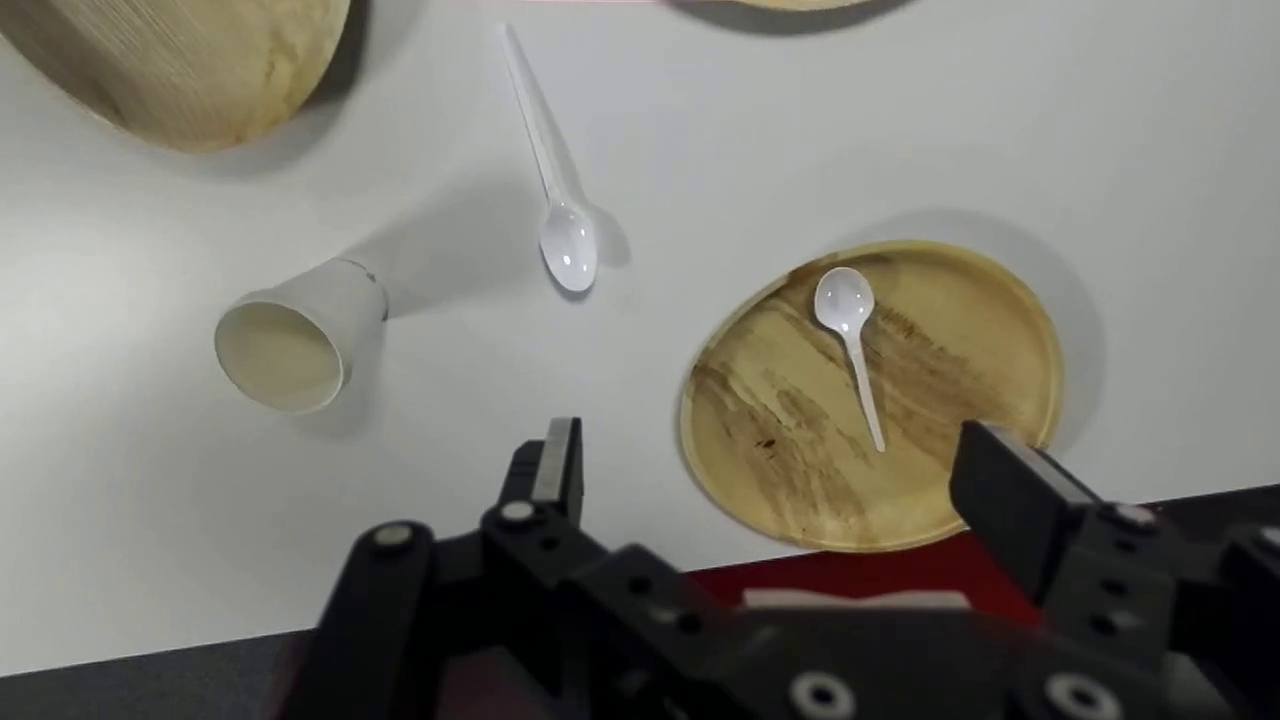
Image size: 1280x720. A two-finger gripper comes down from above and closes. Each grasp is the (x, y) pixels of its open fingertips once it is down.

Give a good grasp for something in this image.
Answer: [[527, 242], [612, 243]]

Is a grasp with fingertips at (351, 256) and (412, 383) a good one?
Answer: No

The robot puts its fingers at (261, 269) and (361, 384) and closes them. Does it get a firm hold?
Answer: Yes

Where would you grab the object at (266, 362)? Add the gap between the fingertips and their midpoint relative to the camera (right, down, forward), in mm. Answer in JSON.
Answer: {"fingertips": [[255, 275], [365, 378]], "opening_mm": 90, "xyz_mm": [-201, -20, 435]}

